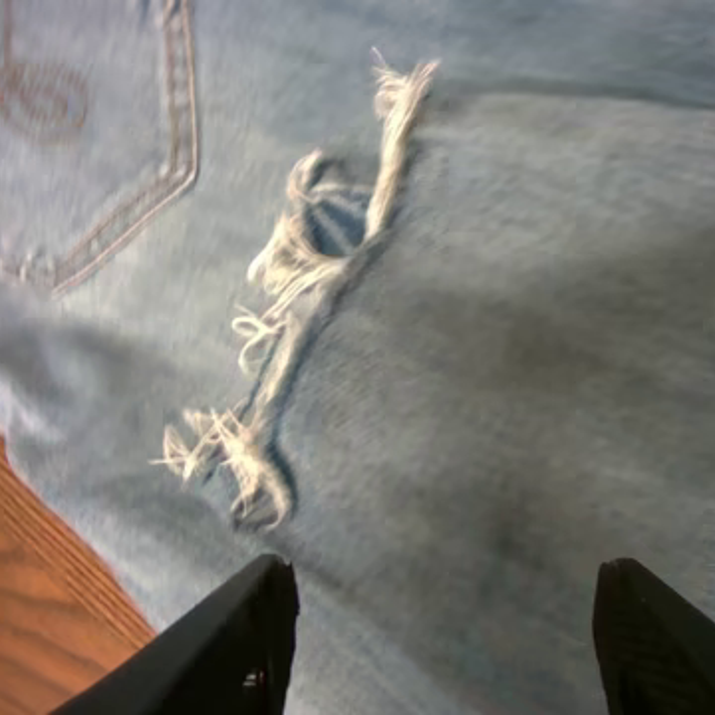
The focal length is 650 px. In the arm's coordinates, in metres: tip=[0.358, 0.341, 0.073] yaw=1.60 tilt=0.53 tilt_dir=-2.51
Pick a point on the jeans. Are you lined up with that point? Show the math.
Jeans: pixel (690, 344)
Going straight down, the gripper lands at: (537, 487)
Offset right in the picture ~ 0.037 m
Offset up in the picture ~ 0.037 m
Picture right, in the arm's axes = (cos(yaw), sin(yaw)) = (cos(1.60), sin(1.60)) = (-0.029, 1.000)
Picture up, in the arm's axes = (-sin(yaw), cos(yaw)) = (-1.000, -0.029)
Move = offset right * picture right + offset up * picture up = 0.037 * (-0.029, 1.000) + 0.037 * (-1.000, -0.029) = (-0.038, 0.036) m
New position = tip + move = (0.358, 0.341) + (-0.038, 0.036) = (0.320, 0.377) m
Length of the move = sqrt((-0.038)**2 + 0.036**2) = 0.052 m
Lined up (within 0.02 m)? 0.052 >= 0.02, so no
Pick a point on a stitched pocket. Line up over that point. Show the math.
Stitched pocket: pixel (8, 157)
Going straight down, the gripper lands at: (537, 487)
Offset right in the picture ~ -0.198 m
Offset up in the picture ~ 0.107 m
Picture right, in the arm's axes = (cos(yaw), sin(yaw)) = (cos(1.60), sin(1.60)) = (-0.029, 1.000)
Picture up, in the arm's axes = (-sin(yaw), cos(yaw)) = (-1.000, -0.029)
Move = offset right * picture right + offset up * picture up = -0.198 * (-0.029, 1.000) + 0.107 * (-1.000, -0.029) = (-0.101, -0.201) m
New position = tip + move = (0.358, 0.341) + (-0.101, -0.201) = (0.257, 0.140) m
Length of the move = sqrt((-0.101)**2 + (-0.201)**2) = 0.225 m
Lined up before moving (within 0.02 m)? 0.225 >= 0.02, so no
